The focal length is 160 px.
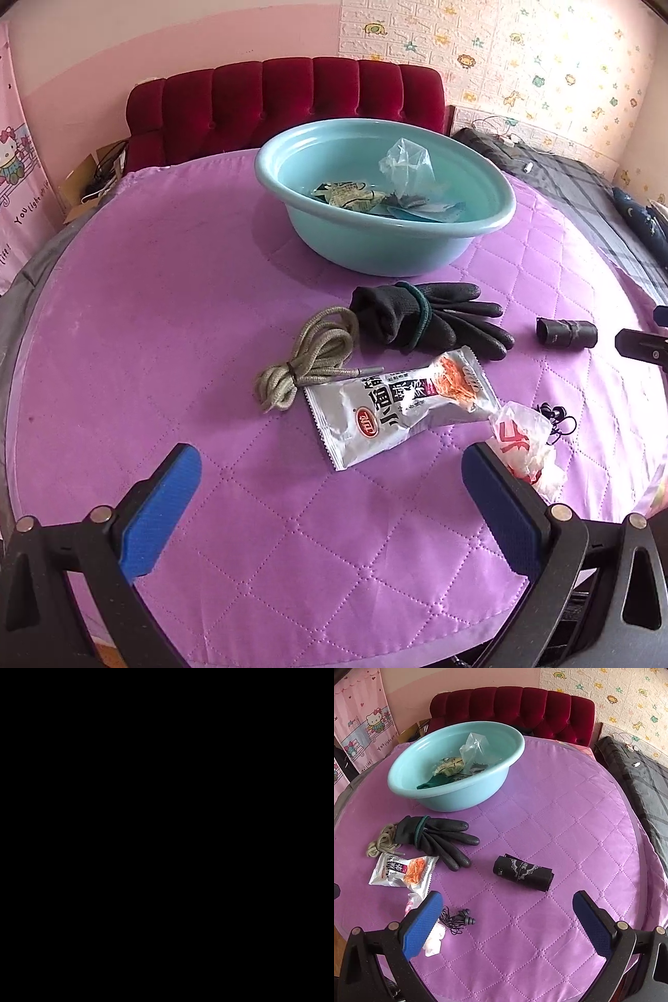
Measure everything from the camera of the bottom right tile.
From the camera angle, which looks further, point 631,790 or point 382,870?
point 631,790

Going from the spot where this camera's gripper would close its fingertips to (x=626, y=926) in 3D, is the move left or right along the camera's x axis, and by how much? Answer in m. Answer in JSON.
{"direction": "right", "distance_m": 0.059}

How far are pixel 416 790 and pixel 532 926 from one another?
24.3 centimetres

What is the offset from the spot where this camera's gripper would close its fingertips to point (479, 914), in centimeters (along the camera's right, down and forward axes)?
(-3.9, 6.2, 6.9)

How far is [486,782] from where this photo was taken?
9.23 inches

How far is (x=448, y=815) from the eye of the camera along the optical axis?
0.29m

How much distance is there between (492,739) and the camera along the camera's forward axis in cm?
32.2

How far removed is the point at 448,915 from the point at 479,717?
1.22 meters

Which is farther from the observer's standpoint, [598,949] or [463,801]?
[463,801]

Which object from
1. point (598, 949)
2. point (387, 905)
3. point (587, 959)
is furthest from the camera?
point (387, 905)

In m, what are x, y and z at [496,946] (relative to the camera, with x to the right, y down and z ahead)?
(-0.007, 0.145, 0.171)

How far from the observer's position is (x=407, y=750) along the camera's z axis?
0.28 metres

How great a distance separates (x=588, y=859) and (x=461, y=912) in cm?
20.4

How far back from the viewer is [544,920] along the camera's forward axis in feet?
0.60

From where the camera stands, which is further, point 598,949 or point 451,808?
point 451,808

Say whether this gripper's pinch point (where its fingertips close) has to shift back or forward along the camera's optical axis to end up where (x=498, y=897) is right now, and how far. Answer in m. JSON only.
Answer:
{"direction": "forward", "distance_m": 0.079}

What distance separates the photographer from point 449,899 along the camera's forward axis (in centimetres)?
21.0

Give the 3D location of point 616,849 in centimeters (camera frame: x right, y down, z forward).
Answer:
(20.1, 2.2, 22.1)

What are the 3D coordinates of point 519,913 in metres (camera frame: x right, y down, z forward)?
(0.024, 0.104, 0.191)

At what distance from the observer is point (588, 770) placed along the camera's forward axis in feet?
1.09

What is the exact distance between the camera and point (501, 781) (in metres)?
0.28

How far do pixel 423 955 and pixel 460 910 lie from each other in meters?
0.10

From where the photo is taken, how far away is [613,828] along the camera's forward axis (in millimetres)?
243

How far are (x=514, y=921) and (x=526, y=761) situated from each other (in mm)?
347

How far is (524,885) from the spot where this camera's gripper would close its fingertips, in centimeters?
7.8

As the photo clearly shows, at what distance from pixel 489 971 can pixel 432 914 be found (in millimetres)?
146

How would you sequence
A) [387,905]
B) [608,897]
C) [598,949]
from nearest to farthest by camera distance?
1. [598,949]
2. [608,897]
3. [387,905]
